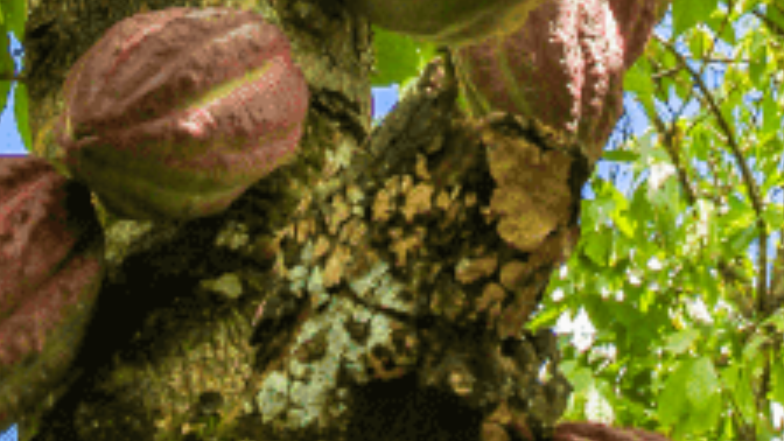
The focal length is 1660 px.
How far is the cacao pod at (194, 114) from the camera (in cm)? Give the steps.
Edge pixels: (55, 117), (306, 116)
Real span ≈ 12.0 cm
Apparent span = sqrt((306 - 55)^2 + (117 - 116)^2) = 251 px
Distance from the camera = focal length * real span / apparent span = 1660 * 12.0 / 251 = 79.4 cm
